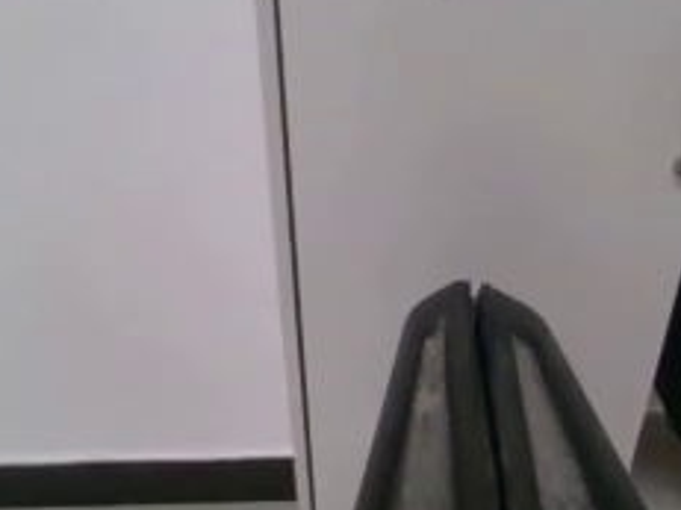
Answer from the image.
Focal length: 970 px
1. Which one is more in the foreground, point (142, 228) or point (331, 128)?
Point (331, 128)
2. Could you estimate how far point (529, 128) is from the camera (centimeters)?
57.4 cm
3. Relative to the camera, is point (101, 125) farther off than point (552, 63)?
Yes
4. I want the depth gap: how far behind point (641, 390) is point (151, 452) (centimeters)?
45.6 cm
